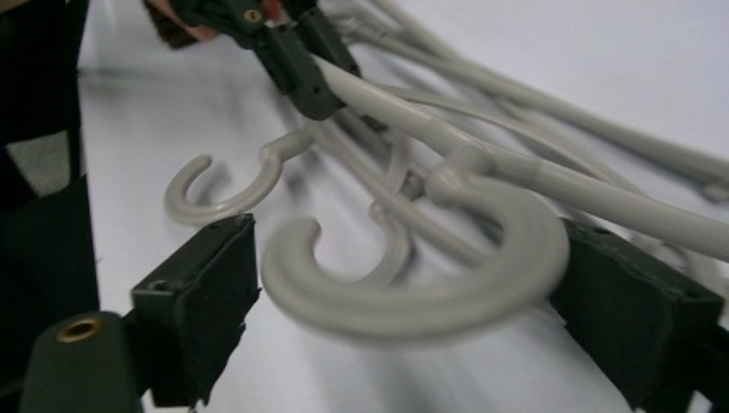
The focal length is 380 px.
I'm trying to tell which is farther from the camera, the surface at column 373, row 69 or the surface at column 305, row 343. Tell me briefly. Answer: The surface at column 373, row 69 is farther.
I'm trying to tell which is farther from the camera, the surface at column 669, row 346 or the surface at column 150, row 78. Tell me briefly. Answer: The surface at column 150, row 78 is farther.
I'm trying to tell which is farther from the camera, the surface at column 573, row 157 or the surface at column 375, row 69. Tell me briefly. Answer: The surface at column 375, row 69 is farther.
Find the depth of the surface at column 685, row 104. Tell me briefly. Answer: Its depth is about 228 mm.
